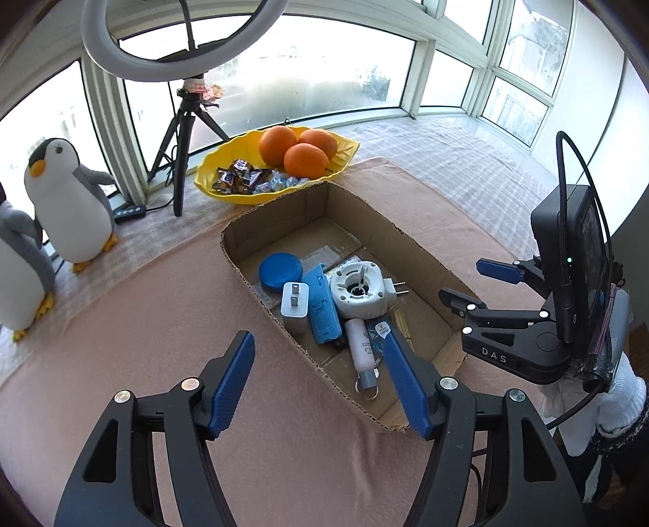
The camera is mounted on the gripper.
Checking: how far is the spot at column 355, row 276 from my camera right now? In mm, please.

254 mm

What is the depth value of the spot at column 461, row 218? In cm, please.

40.8 cm

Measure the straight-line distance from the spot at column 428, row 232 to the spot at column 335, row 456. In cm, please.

34.1 cm

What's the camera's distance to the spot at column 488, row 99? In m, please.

0.973 m

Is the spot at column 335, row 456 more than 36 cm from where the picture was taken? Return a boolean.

false

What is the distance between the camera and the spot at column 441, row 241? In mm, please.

363 mm

